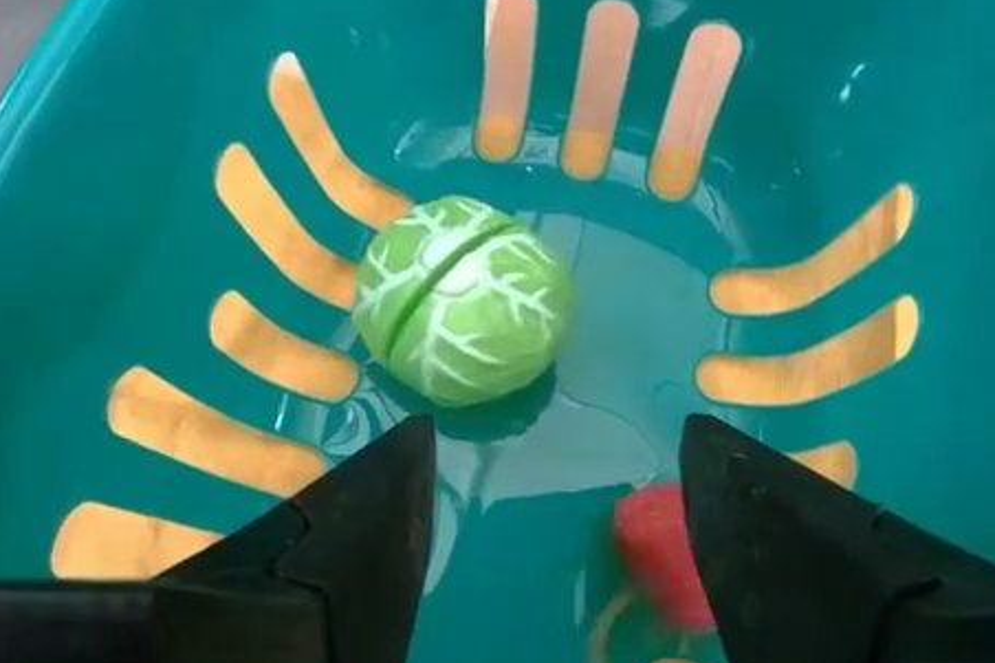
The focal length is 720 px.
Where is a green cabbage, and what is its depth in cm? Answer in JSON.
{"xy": [463, 298], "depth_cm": 14.5}
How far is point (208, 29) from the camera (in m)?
0.135
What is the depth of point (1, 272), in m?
0.102
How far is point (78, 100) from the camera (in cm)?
10.9
